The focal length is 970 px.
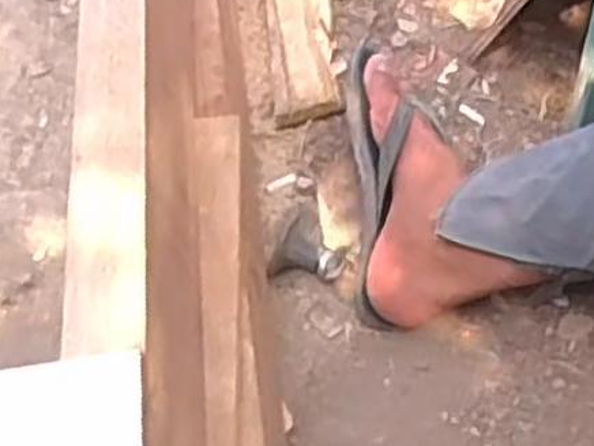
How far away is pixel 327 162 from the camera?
905 millimetres

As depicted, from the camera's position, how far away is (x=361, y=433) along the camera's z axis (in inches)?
30.35

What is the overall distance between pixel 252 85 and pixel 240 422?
16.66 inches

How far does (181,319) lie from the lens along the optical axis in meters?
0.61

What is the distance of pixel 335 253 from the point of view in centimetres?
84.8

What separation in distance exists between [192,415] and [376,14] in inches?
21.05

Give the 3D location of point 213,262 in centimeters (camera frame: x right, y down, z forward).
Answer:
(-5.9, 2.8, 69.0)

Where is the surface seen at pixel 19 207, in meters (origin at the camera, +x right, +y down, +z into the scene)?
(-0.261, -0.015, 0.931)

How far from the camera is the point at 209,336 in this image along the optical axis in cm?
64.6

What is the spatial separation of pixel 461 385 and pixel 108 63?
37.8cm

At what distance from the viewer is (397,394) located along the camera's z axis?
30.85 inches

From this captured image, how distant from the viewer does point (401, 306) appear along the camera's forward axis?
0.78m

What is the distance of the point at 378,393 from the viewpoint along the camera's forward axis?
2.584ft

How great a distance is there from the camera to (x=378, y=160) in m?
0.81

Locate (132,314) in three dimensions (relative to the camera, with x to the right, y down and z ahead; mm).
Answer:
(-85, 48, 513)

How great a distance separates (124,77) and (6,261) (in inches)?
13.72

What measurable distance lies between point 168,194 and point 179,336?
91 millimetres

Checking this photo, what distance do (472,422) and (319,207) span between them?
9.49 inches
